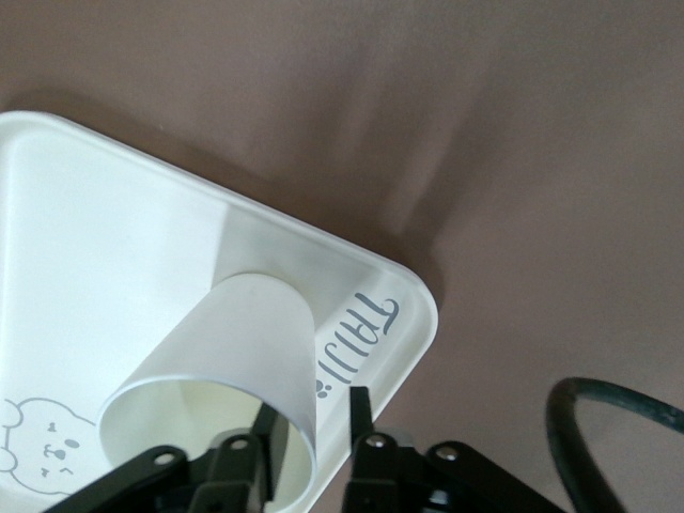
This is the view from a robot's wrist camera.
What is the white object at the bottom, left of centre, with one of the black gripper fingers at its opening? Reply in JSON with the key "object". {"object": "cup"}
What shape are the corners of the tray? The tray's corners are rounded.
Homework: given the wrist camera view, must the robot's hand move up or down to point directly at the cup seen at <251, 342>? up
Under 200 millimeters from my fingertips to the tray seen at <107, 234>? yes
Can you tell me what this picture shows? A black gripper is at a white cup on a white tray printed with a cartoon animal and grey lettering, on a brown surface with a dark cable at the right.
